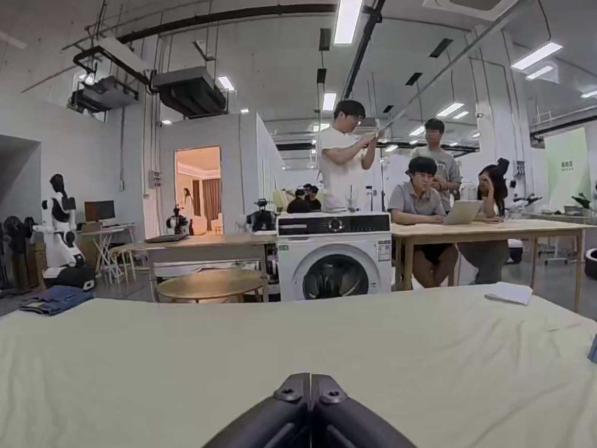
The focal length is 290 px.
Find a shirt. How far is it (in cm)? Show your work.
Pixel: (342, 180)
Endpoints: (320, 170), (361, 167)
Apparent size = sqrt((361 - 320)**2 + (170 - 167)**2) = 41 px
True size ~ 30.7 cm
Depth = focal length * true size / apparent size = 290 * 30.7 / 41 = 217.1 cm
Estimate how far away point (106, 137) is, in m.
4.900
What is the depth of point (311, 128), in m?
8.629
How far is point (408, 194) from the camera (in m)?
2.241
